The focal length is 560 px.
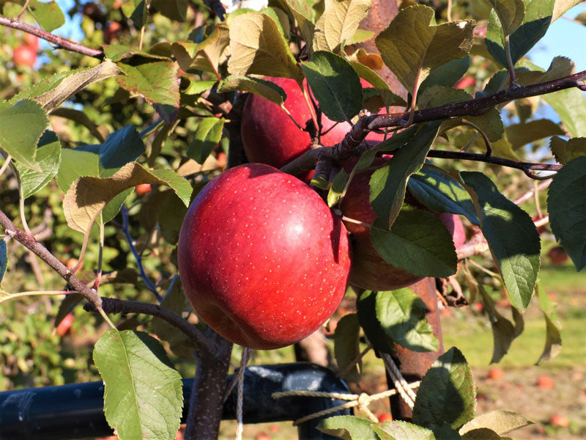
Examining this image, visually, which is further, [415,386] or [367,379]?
[367,379]

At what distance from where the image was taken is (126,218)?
41.6 inches

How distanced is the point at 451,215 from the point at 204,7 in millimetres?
1853

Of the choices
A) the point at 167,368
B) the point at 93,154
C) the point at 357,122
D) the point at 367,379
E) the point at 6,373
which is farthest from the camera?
the point at 367,379

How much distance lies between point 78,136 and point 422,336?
231cm

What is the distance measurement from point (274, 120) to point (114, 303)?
0.95 feet

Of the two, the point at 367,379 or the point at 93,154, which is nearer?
the point at 93,154

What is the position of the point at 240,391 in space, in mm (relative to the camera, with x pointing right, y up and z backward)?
(-70, -229, -748)

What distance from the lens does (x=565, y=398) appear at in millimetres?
3793

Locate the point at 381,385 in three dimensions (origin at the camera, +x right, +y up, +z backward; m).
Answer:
(0.53, -0.98, -3.35)

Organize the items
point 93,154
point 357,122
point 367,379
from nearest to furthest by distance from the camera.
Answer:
point 357,122 < point 93,154 < point 367,379

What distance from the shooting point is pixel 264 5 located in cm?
83

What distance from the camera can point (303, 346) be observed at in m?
1.49

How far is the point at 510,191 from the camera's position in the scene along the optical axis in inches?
98.2

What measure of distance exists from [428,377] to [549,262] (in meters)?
6.57

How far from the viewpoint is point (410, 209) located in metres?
0.56

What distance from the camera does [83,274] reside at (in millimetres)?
886

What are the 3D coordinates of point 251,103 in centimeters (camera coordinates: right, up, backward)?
(-5, 15, -74)

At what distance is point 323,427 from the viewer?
21.9 inches

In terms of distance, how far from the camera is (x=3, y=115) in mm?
419

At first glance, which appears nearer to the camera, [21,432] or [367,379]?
[21,432]

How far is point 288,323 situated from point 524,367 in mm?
4257

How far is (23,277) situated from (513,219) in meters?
2.51
